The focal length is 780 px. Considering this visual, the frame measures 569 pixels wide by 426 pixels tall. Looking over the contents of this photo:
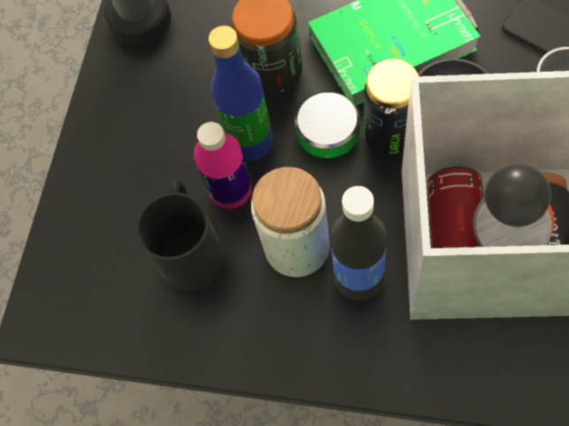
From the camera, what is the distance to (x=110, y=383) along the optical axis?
68.68 inches

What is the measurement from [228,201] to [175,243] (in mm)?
86

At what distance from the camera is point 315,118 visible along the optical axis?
40.05 inches

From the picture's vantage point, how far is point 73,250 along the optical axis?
1012 mm

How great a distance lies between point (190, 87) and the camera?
1.096 m

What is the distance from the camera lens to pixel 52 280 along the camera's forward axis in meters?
0.998

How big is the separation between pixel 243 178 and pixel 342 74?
206 mm

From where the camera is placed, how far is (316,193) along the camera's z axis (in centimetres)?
84.4

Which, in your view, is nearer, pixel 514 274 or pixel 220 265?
pixel 514 274

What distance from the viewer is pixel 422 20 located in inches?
42.00

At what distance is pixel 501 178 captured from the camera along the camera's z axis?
0.783 m

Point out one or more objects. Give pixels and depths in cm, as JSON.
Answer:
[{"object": "jar", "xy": [292, 221], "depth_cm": 83.4}, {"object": "bottle", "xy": [239, 96], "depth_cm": 90.4}, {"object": "ball", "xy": [517, 194], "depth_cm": 77.0}]

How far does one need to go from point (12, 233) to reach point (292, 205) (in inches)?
49.75

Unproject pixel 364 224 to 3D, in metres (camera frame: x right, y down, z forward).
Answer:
(0.079, 0.012, 0.772)

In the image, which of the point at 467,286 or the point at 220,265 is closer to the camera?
the point at 467,286

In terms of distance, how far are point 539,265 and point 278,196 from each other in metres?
0.280

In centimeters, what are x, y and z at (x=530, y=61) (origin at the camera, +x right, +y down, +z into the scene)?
(33.9, -20.9, 106.3)
